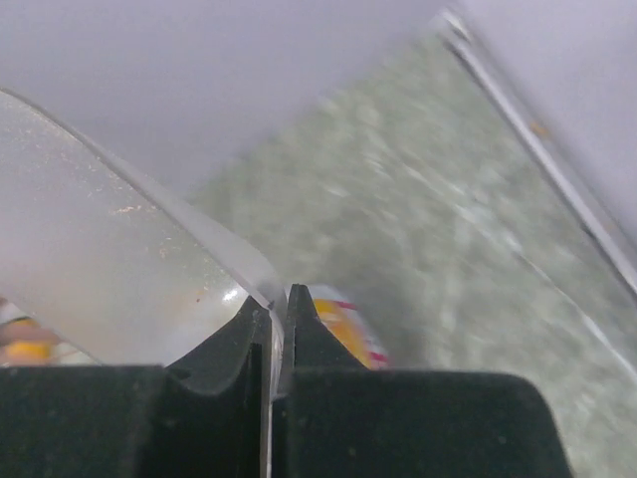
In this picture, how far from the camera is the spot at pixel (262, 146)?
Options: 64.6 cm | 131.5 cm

64.6 cm

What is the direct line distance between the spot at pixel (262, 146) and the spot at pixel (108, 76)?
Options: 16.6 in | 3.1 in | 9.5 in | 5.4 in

9.5 in

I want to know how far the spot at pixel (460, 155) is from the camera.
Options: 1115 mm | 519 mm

519 mm

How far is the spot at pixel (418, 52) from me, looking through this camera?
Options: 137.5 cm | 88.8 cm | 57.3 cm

57.3 cm

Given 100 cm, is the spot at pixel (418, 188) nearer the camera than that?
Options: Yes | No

Yes

